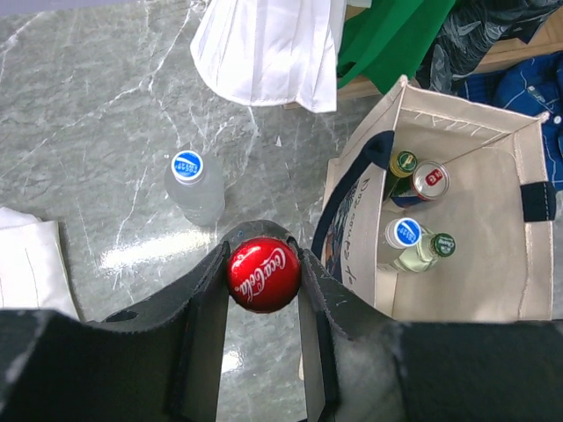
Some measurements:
How far is point (101,219) from me, looking through this camera?
50.4 centimeters.
How far is point (113,24) from me, looking through this camera?
55.4 centimeters.
How far is point (241,47) from me, looking through this camera?
25.0 centimeters.
How far is point (274,393) from me, looking through this camera?
2.9 centimeters.
How far is point (497,232) from me, looking through this camera?
37.4 centimeters.
How far is point (533,200) from me, looking through this camera?
32.9 centimeters.
Distance between point (113,24) and point (414,43) please
47.2 centimeters.
